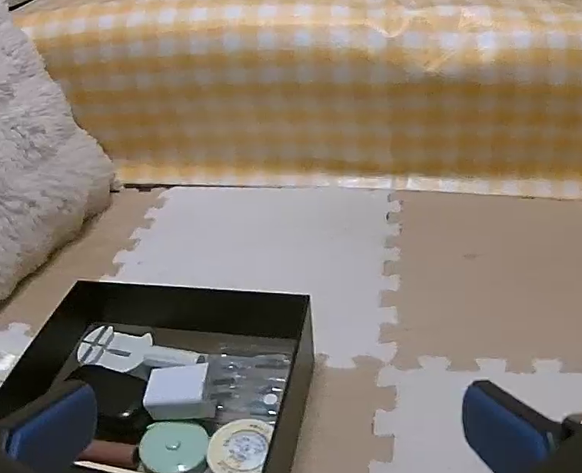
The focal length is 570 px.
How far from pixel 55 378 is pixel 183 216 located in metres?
0.30

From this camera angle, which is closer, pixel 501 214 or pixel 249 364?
pixel 249 364

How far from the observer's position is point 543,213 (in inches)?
24.35

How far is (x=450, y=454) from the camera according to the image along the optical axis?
361 millimetres

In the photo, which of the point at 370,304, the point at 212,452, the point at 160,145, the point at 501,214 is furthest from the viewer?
the point at 160,145

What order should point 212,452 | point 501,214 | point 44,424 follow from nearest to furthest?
point 44,424
point 212,452
point 501,214

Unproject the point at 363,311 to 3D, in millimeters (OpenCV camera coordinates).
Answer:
(64, 66, 500)

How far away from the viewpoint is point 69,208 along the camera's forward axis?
60.3 cm

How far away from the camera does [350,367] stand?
44.4 centimetres

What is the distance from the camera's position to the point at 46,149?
0.58m

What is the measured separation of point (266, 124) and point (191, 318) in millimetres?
298

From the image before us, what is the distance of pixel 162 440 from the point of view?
14.65 inches

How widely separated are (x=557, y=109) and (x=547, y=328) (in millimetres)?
261

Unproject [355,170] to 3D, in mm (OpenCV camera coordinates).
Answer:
(79, -80, 691)

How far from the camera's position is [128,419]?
1.227ft

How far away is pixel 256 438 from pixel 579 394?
24.7 centimetres

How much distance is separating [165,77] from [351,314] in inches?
13.76

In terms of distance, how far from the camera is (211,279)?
55.6 cm

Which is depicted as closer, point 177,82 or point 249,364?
point 249,364

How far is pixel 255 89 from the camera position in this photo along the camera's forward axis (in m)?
0.63

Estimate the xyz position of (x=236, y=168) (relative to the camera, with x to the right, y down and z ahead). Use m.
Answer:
(-0.069, -0.086, 0.722)

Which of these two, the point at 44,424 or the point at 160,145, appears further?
the point at 160,145

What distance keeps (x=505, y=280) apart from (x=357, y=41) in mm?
285
